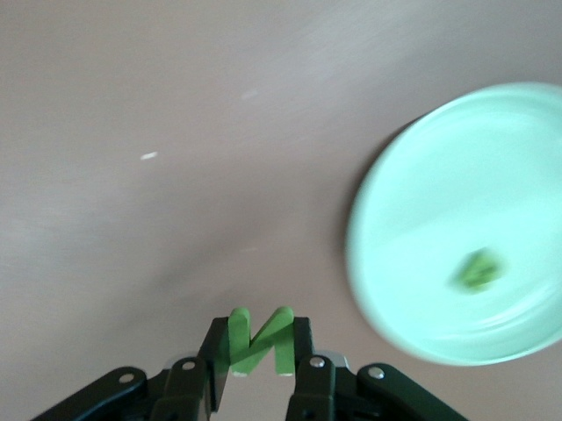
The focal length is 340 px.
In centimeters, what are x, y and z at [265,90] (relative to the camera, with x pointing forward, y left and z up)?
(22.8, 1.2, 8.1)

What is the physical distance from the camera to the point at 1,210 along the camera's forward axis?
23.8cm

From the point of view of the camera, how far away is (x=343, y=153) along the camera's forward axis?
0.239 metres

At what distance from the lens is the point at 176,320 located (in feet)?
0.862

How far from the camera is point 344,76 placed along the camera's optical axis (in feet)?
0.747

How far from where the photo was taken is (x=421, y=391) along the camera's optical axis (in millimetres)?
99

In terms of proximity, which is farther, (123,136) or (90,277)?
(90,277)

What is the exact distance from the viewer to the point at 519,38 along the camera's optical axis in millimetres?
227

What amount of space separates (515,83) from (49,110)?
12.50 inches

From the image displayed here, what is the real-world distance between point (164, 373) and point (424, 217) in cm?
20.3

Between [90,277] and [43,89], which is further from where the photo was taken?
[90,277]

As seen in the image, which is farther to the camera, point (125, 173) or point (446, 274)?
point (446, 274)

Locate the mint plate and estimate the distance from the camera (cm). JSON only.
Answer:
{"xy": [517, 175], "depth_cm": 24.5}

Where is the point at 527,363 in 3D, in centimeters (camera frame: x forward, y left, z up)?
(28.2, -20.5, -12.7)

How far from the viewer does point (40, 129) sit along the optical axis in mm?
227

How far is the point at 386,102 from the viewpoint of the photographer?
0.233 metres

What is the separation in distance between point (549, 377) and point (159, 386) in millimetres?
329

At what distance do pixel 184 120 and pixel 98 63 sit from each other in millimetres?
65
